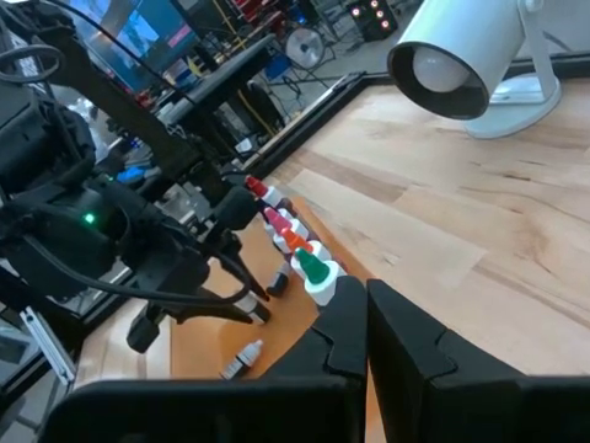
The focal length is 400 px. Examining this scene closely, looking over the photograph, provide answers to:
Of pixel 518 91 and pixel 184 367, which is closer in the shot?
pixel 518 91

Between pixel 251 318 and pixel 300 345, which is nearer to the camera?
pixel 300 345

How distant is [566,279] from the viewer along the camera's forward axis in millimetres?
254

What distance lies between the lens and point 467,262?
31.9cm

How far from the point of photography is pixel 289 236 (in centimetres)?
29.9

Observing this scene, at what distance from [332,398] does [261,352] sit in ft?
1.270

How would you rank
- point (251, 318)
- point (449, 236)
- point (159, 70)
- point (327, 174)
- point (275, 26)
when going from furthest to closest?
point (275, 26), point (159, 70), point (327, 174), point (251, 318), point (449, 236)

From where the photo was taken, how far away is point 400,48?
376 millimetres

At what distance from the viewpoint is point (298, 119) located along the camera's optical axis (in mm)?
851

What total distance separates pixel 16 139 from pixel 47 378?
555 mm

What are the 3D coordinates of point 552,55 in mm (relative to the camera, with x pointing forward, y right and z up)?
(415, 282, 181)

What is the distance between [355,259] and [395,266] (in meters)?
0.054

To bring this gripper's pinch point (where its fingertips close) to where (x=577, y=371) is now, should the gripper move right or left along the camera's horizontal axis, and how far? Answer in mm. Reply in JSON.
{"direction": "right", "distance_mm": 142}

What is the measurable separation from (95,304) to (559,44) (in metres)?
0.846

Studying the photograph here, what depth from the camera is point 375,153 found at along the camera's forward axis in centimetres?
56.1

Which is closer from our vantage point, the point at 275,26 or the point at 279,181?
the point at 279,181

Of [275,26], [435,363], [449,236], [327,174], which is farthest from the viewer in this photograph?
[275,26]

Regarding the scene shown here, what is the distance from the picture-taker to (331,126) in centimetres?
75.4

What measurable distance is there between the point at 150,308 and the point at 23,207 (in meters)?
0.148

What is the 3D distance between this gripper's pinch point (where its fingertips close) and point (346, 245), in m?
0.342

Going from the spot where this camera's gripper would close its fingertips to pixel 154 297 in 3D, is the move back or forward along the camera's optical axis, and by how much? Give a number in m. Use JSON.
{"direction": "forward", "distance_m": 0.207}

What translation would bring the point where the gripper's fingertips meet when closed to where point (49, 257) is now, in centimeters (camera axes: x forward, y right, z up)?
(17.7, -18.6, -0.5)

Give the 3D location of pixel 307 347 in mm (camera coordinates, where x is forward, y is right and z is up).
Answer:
(68, 2, -21)

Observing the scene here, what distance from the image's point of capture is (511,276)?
11.14 inches

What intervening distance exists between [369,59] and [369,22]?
1.587ft

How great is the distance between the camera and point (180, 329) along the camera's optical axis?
0.544 metres

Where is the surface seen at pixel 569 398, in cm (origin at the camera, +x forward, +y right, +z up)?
(3.3, 2.4, -1.6)
